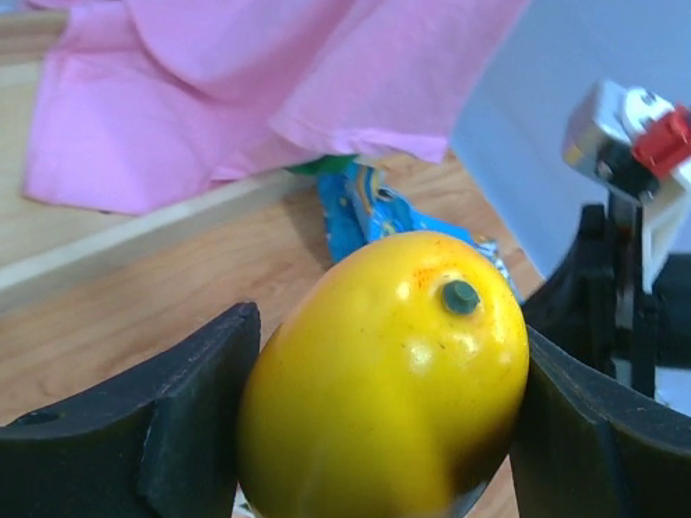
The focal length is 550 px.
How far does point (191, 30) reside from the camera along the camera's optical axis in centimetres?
56.0

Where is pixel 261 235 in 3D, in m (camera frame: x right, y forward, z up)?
(-0.086, 0.574, 0.025)

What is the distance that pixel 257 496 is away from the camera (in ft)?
0.360

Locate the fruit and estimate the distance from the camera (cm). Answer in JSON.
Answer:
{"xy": [380, 398], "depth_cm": 9.5}

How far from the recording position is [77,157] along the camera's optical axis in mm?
508

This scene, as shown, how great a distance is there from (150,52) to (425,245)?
21.46 inches

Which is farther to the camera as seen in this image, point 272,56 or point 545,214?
point 545,214

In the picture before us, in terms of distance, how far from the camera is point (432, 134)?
16.07 inches

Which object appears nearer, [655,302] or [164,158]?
[655,302]

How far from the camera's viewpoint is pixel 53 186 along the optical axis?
0.485 m

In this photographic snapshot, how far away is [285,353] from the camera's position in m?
0.106

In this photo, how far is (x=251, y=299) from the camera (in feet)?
1.757

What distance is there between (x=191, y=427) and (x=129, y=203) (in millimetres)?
455

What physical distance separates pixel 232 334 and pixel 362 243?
484 millimetres

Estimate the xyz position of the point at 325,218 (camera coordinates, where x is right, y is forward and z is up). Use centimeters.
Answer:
(-2.1, 62.1, 4.6)

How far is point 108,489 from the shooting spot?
69mm

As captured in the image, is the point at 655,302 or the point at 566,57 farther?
the point at 566,57

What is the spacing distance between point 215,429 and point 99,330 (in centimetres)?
39.1
